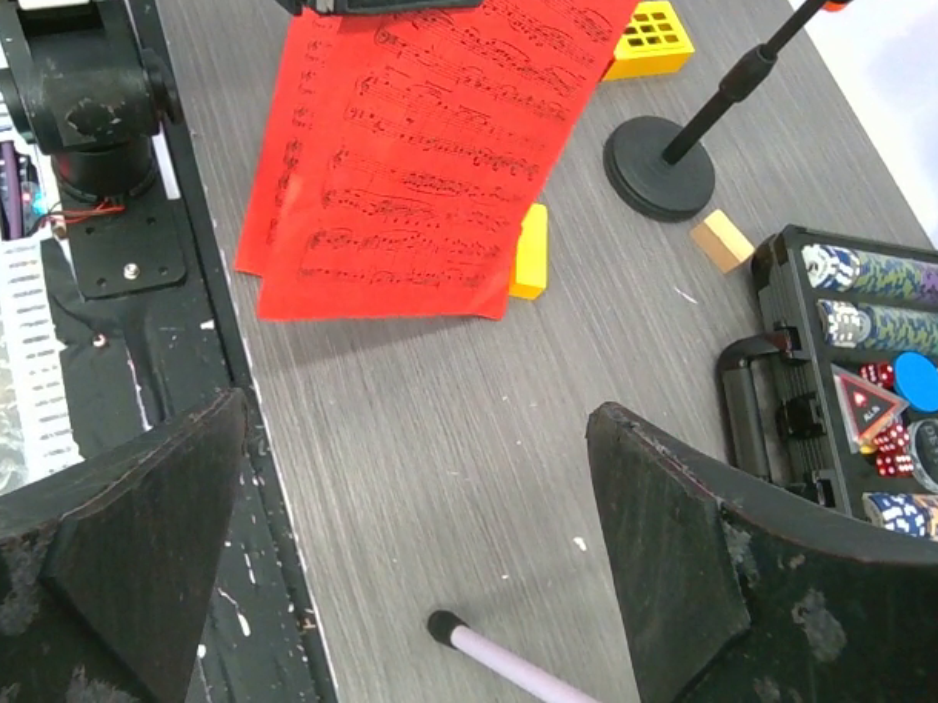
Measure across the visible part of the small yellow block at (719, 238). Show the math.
Real size ≈ 5.1 cm
Endpoints: (703, 220), (742, 263)
Size in pixels = √((742 − 703)² + (263 − 220)²) = 58 px
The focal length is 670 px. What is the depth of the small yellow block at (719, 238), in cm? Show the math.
Depth = focal length × real size / size in pixels = 670 × 5.1 / 58 = 58.9 cm
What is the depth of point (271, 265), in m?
0.37
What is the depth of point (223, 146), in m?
0.52
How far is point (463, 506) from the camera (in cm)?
46.6
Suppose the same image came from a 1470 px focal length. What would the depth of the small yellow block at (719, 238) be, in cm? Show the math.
Depth = focal length × real size / size in pixels = 1470 × 5.1 / 58 = 129.3 cm
